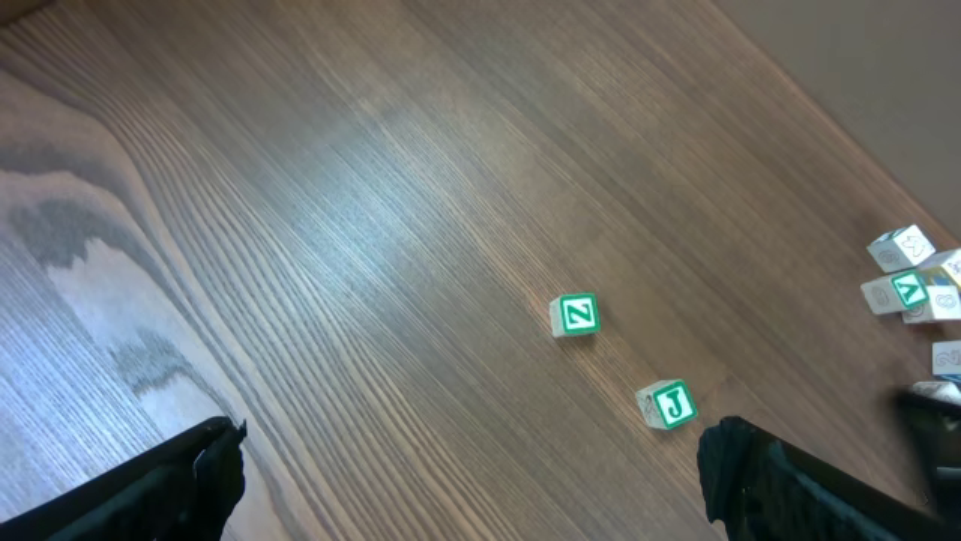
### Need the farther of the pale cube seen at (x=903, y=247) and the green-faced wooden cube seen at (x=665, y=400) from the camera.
Of the pale cube seen at (x=903, y=247) and the green-faced wooden cube seen at (x=665, y=400), the more remote from the camera is the pale cube.

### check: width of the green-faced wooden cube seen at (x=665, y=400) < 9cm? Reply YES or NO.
YES

